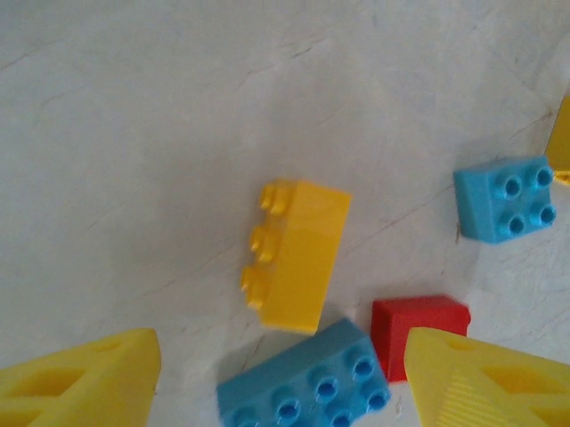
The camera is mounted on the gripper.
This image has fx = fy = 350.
Prompt: A curtain drawn across the picture starting from the left side would cover which first, the small blue lego at column 503, row 197 or the yellow lego at column 296, row 255?
Response: The yellow lego.

Prompt: If the red lego at column 411, row 313 were shoved straight away from the yellow lego at column 296, row 255, which way would it slide in the camera's view, left or right?
Response: Right.

Prompt: In image pixels, stepping by dx = x of the red lego at column 411, row 313 minus x of the small blue lego at column 503, row 197 moves you which way, left or right?
Response: Left.

